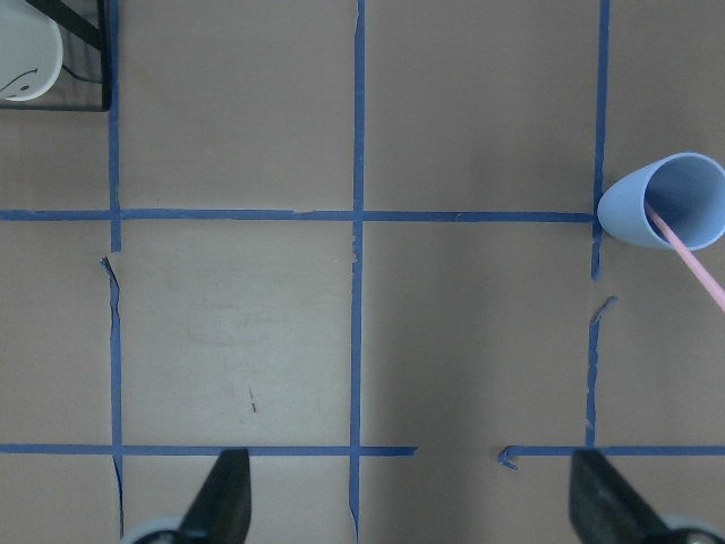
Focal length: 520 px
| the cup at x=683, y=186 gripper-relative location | 0.269 meters to the right, 0.102 meters up and 0.314 meters forward |
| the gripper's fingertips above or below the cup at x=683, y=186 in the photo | below |
